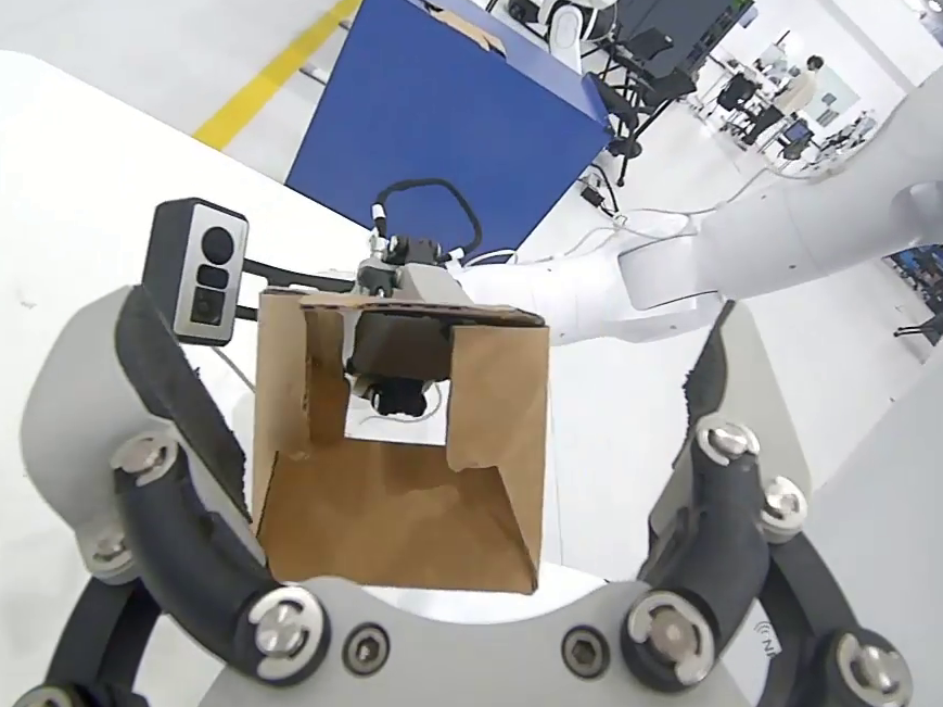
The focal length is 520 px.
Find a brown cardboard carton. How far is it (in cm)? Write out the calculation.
Position in the image: (378, 514)
Opposite edges: (255, 434), (543, 449)
Apparent size = sqrt((543 - 255)**2 + (449 - 434)**2) = 288 px
Physical size ~ 8.1 cm
Depth = focal length * physical size / apparent size = 520 * 8.1 / 288 = 14.6 cm
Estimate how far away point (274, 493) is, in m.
0.14
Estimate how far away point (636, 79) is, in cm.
384.7
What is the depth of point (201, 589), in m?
0.06
